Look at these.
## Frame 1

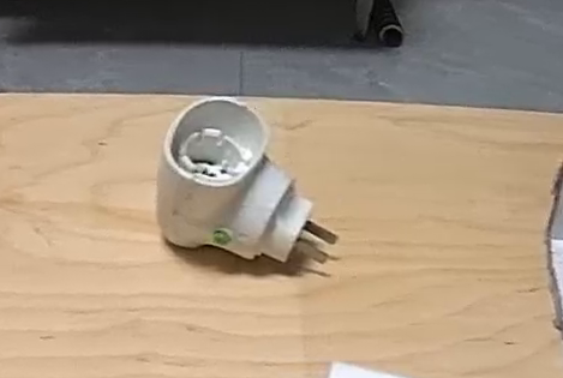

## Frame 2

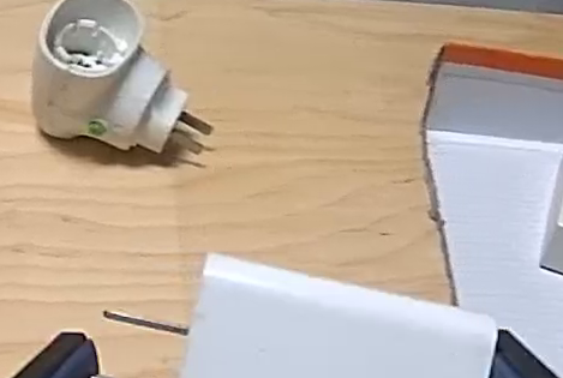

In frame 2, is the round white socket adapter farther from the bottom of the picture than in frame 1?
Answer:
yes
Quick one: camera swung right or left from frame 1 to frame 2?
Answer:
right
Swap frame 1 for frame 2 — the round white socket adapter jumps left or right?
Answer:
left
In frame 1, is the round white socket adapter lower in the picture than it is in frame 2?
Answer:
yes
